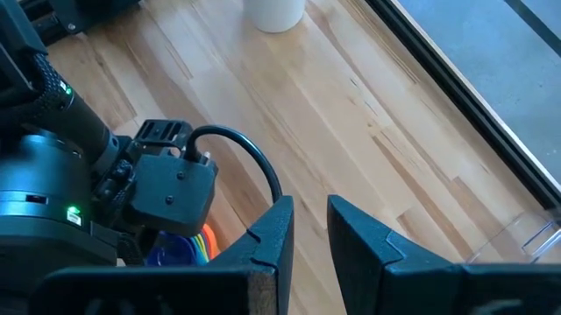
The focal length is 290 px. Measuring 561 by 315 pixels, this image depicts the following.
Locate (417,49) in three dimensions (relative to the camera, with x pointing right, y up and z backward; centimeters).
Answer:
(20.4, 17.2, -44.1)

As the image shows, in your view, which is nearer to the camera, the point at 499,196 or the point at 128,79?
the point at 499,196

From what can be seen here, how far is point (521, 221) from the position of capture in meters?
0.392

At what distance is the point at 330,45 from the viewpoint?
0.451 metres

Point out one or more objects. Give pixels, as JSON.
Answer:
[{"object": "clear basket", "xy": [517, 236]}]

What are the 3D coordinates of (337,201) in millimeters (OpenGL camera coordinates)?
(17, -15, -98)

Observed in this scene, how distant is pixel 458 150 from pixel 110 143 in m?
0.437

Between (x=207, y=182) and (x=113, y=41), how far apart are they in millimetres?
381

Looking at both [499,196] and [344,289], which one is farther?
[499,196]

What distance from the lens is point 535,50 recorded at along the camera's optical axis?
140.9 centimetres

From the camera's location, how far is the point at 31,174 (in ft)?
0.430

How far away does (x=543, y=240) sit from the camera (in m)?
0.384

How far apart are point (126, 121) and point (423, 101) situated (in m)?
0.449

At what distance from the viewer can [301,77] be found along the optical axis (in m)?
0.439

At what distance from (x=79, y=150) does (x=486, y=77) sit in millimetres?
1678

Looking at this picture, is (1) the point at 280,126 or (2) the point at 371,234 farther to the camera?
(1) the point at 280,126

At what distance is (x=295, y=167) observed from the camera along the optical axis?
16.05 inches

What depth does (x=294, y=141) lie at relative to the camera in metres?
0.416
